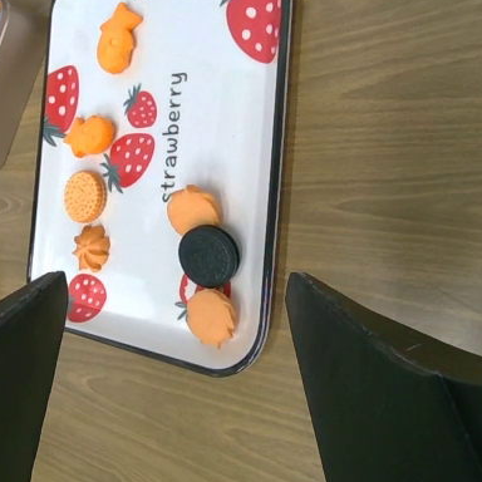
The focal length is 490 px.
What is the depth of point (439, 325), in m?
0.279
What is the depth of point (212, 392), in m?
0.368
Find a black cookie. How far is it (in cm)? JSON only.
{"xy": [210, 250], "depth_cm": 34.9}
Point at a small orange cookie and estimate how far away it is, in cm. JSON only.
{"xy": [84, 193], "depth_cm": 44.9}
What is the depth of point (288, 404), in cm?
33.1
